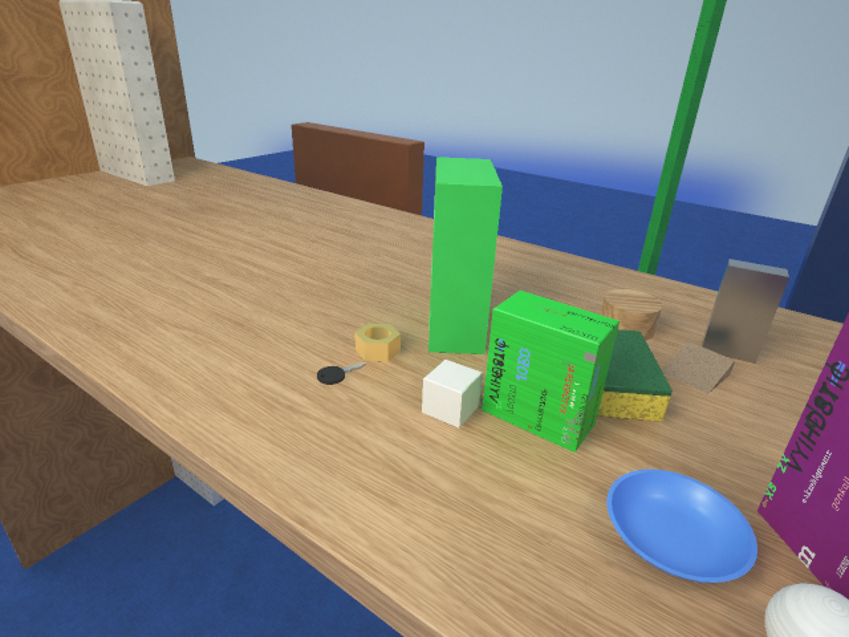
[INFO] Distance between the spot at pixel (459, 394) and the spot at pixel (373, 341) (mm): 124
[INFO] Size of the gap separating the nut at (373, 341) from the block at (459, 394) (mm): 70
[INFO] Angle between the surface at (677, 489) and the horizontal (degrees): 47
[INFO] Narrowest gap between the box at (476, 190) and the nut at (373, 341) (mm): 28
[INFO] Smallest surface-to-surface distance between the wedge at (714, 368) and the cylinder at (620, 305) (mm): 39
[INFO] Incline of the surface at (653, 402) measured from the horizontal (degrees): 88
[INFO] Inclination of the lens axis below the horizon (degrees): 28
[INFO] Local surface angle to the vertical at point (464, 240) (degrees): 0
